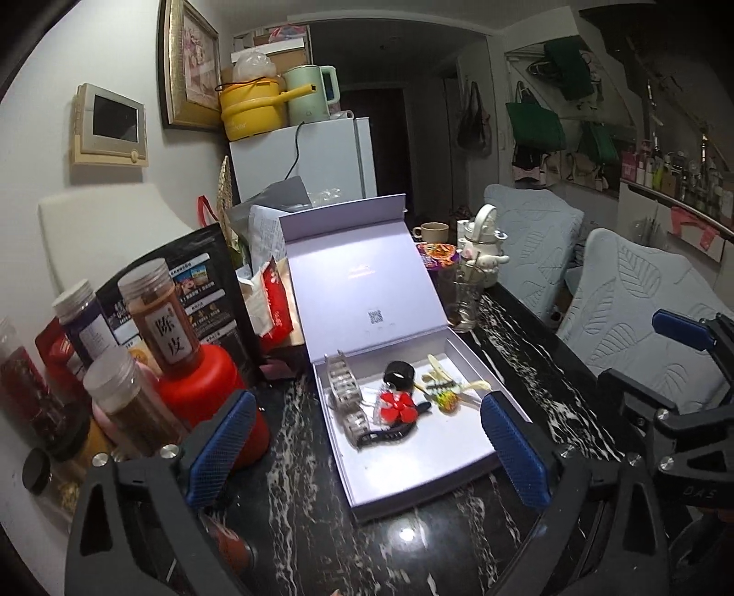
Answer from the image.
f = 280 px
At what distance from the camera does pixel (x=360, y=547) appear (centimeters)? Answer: 22.1 centimeters
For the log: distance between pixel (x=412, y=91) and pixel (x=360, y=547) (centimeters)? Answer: 408.8 centimeters
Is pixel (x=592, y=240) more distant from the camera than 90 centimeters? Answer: no
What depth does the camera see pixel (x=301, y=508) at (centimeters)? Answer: 26.6 centimeters
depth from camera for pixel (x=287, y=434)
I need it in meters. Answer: 0.362 meters
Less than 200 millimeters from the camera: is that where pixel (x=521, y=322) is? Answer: no
